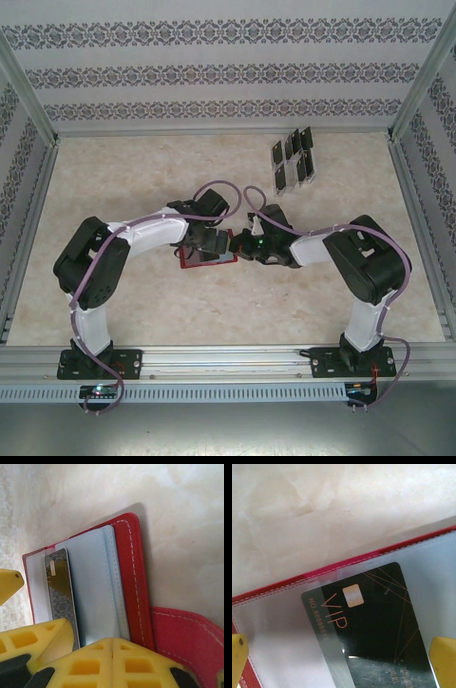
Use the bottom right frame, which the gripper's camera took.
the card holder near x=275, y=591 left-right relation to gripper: left
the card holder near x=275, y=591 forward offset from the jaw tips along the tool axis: 23 mm
